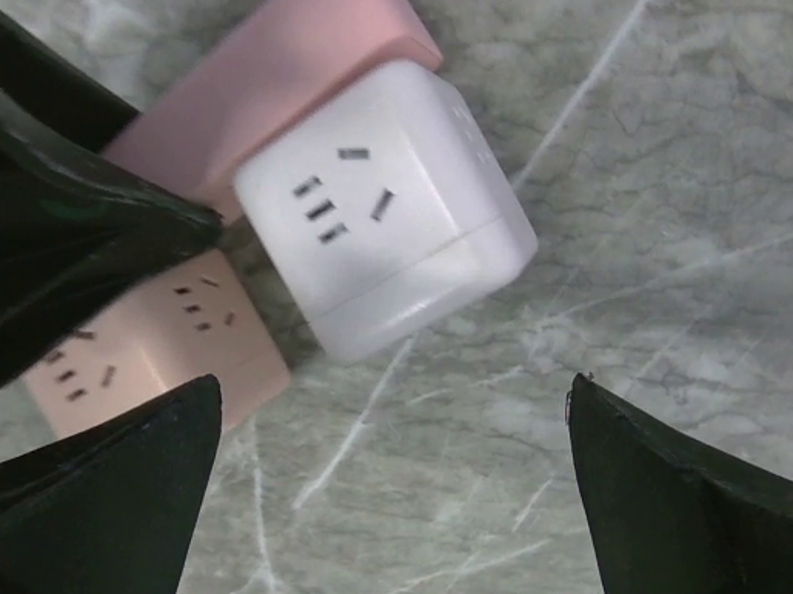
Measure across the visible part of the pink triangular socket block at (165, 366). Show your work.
Real span: about 7.4 cm
Endpoints: (54, 429), (257, 316)
Apparent span = sqrt((257 - 54)^2 + (429 - 316)^2) = 232 px
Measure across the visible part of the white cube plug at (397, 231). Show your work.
Real span: about 5.6 cm
Endpoints: (325, 105), (445, 314)
Apparent span = sqrt((445 - 325)^2 + (314 - 105)^2) = 241 px
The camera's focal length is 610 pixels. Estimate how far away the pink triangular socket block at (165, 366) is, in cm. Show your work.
Depth = focal length * real span / apparent span = 610 * 7.4 / 232 = 19.5 cm
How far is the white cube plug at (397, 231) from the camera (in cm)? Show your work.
Depth = focal length * real span / apparent span = 610 * 5.6 / 241 = 14.2 cm
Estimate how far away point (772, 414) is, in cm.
21.0
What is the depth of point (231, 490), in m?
0.266
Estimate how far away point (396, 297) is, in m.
0.143
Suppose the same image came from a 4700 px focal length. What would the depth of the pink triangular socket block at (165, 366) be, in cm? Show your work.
Depth = focal length * real span / apparent span = 4700 * 7.4 / 232 = 149.9 cm
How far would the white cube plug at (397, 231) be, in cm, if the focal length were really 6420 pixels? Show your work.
Depth = focal length * real span / apparent span = 6420 * 5.6 / 241 = 149.2 cm
